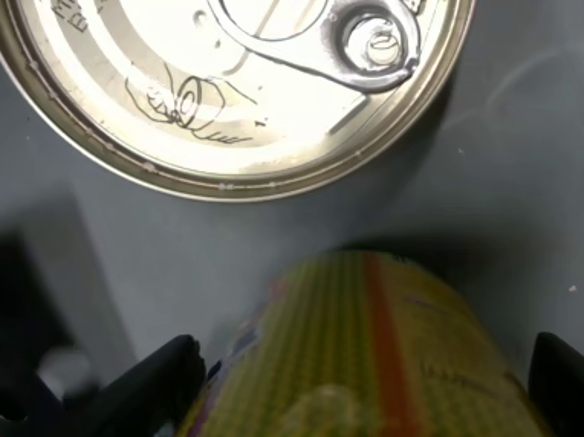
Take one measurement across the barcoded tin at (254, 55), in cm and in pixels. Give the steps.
True span ≈ 7.0 cm
Edge pixels: (0, 55), (457, 55)
Span in the image = 457 − 0 = 457 px
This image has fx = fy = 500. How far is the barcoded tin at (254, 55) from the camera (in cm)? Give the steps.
Distance = focal length × true span ÷ span in the image = 500 × 7.0 ÷ 457 = 7.7 cm
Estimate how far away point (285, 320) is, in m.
0.082
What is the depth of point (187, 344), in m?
0.088
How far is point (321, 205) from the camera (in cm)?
11.2
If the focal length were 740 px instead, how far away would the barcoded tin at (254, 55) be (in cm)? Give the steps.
Distance = focal length × true span ÷ span in the image = 740 × 7.0 ÷ 457 = 11.3 cm
